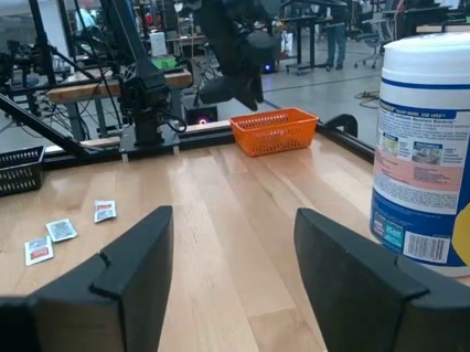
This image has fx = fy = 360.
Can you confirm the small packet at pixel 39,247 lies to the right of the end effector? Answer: no
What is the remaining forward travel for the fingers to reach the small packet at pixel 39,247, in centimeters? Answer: The approach depth from the fingertips to the small packet at pixel 39,247 is about 29.7 centimeters.
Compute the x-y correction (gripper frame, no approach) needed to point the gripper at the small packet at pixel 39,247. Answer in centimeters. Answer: To center the small packet at pixel 39,247 on the tool axis, the gripper moves 21.6 centimeters left and 19.6 centimeters down.
